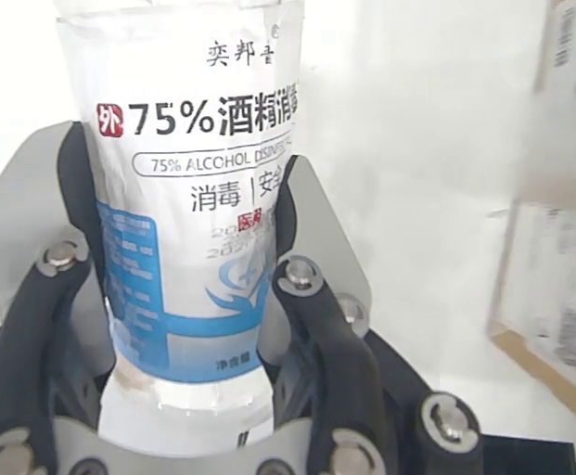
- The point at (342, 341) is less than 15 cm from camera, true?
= Yes
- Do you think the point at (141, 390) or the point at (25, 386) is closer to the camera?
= point at (25, 386)
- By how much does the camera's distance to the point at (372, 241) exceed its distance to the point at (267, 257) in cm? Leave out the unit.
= 18.5
